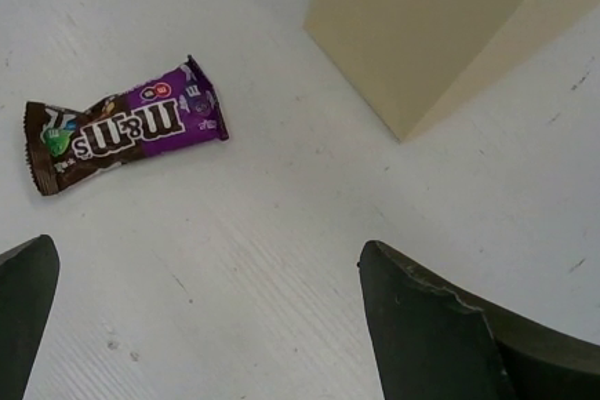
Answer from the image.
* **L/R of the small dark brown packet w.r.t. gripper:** left
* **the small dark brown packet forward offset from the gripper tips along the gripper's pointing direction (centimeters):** 17.6
